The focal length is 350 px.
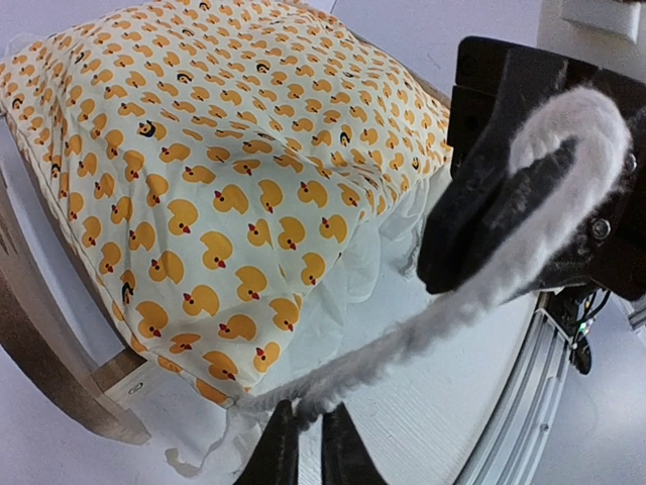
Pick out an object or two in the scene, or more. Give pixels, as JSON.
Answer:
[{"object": "fluffy white cord", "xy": [474, 293]}]

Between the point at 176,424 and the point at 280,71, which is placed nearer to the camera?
the point at 176,424

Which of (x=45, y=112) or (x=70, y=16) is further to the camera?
(x=70, y=16)

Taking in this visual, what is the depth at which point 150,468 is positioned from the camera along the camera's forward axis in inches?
7.94

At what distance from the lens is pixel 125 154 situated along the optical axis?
156 mm

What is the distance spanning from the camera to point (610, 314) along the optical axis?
0.520 metres

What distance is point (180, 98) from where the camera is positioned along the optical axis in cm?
20.7

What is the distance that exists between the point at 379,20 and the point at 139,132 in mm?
742

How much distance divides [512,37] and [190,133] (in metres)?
0.664

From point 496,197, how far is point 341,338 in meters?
0.285

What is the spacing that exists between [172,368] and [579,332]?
581 millimetres

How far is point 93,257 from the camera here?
0.152 metres

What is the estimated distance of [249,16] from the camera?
12.49 inches

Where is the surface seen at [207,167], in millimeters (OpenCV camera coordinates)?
(-53, -34, 163)

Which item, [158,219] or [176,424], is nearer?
[158,219]

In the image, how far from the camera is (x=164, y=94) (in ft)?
0.655

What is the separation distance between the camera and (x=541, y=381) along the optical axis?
0.359m

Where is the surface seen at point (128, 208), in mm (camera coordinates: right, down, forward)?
(-91, -14, 152)
